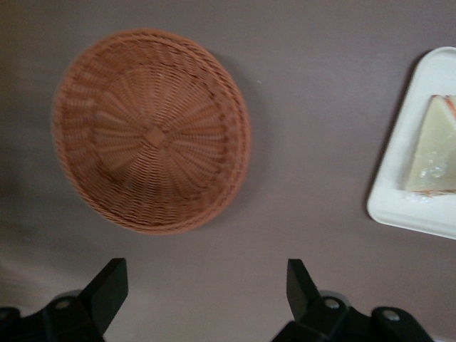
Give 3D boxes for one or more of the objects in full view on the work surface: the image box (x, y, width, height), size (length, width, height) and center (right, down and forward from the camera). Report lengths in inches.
1. brown wicker basket: [53, 29, 198, 205]; [11.1, 11.0, 2.3]; [-4.4, -2.0, 16.5] in

